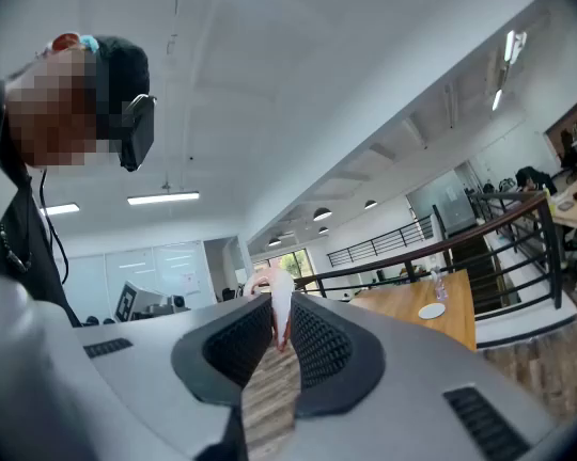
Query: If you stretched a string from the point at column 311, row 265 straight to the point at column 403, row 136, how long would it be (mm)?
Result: 6737 millimetres
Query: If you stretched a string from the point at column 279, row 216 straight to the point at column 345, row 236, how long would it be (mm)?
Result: 5771 millimetres
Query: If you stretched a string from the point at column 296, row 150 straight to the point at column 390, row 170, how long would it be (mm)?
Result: 5224 millimetres
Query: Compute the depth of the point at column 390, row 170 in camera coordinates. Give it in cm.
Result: 534.5 centimetres
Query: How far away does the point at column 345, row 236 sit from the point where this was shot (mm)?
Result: 7572 millimetres
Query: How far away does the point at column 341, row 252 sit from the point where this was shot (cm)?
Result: 789.5 centimetres
